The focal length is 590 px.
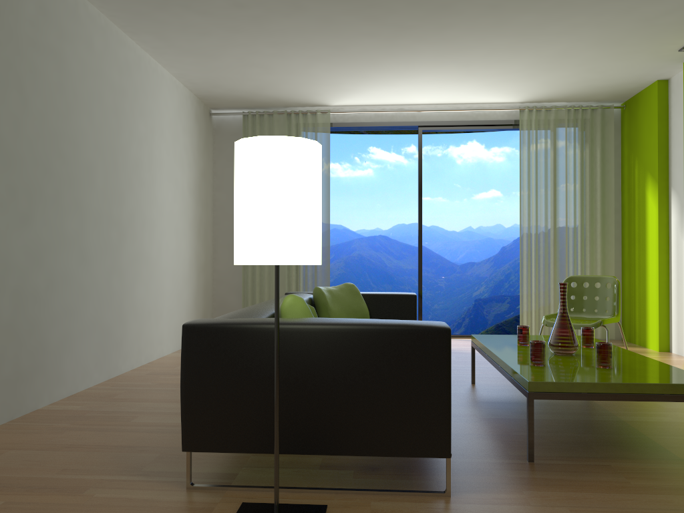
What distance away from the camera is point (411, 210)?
12965 mm

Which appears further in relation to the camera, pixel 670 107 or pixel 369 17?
pixel 670 107

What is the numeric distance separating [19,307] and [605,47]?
15.5 feet

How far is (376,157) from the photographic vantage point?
12993 millimetres

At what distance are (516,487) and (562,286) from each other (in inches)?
54.3

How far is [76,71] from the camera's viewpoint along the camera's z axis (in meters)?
3.88

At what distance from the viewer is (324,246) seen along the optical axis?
22.1 ft

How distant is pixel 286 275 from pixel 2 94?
3932 millimetres

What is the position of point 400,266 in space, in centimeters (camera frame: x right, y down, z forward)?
(128, 21, 1297)

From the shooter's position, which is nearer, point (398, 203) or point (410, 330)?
point (410, 330)

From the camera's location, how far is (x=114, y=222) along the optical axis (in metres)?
4.42

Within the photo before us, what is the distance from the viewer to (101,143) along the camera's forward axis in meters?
4.23

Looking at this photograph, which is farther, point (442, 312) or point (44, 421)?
point (442, 312)

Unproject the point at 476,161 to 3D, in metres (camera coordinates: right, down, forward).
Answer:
(2.91, -2.04, 12.79)

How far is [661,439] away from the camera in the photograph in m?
2.88

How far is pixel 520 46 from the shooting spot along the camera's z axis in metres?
4.86

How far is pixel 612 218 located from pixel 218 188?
4.45 m

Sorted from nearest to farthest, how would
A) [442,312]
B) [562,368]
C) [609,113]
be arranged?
[562,368] → [609,113] → [442,312]

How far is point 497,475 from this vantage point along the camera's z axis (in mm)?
2383

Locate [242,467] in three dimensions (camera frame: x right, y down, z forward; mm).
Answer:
(-417, 881, 2475)

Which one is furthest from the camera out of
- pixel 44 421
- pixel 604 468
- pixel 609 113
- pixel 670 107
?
pixel 609 113

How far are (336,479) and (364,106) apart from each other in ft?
16.8

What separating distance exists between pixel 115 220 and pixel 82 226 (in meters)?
0.49
